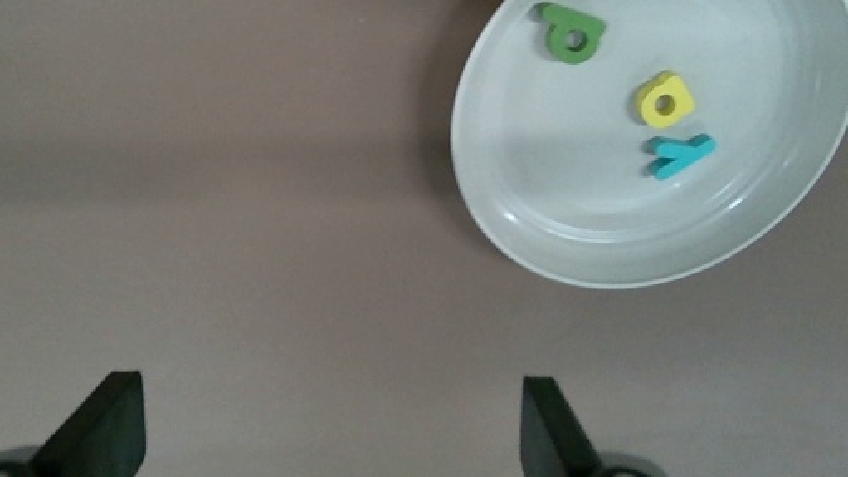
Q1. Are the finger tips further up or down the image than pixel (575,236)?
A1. down

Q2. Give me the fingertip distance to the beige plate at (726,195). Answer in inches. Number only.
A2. 11.0

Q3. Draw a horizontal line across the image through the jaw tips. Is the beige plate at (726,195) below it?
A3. no

